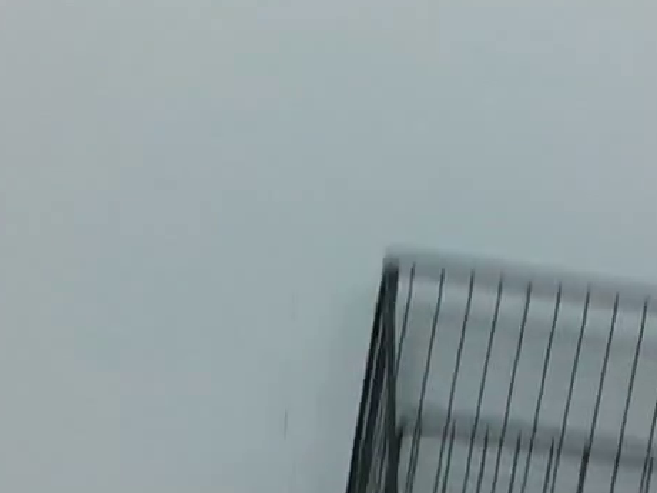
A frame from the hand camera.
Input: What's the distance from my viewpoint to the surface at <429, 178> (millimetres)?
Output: 576 millimetres
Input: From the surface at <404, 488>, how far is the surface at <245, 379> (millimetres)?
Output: 91 millimetres
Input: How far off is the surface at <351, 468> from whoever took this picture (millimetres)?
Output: 577 millimetres
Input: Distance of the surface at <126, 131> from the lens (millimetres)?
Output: 559 millimetres
